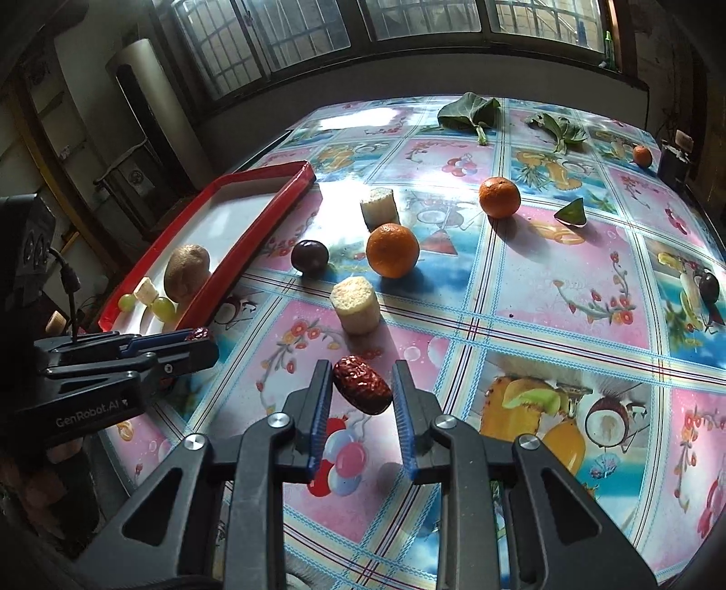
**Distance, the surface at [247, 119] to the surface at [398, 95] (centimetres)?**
93.6

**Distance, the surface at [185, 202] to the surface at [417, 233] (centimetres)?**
161.6

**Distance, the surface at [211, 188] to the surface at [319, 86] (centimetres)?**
113.1

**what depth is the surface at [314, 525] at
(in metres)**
0.103

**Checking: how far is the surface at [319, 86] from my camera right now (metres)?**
1.085

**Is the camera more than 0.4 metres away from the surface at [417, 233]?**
no

